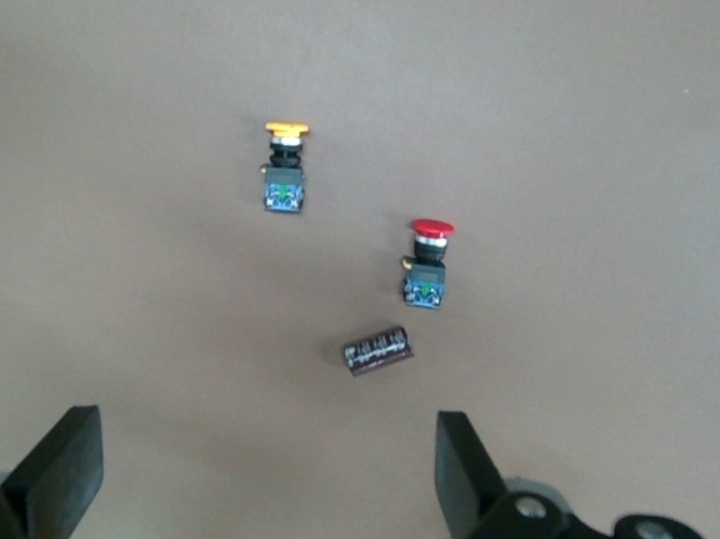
(1) Please say if the red cap at x=428, y=228 is on the left or right of the tool. Tell me briefly.
Solution: Right, that's it.
(2) Tool tip moves 19 in along its heading. Still short of the red cap at x=428, y=228 afterwards? True or false?
Solution: false
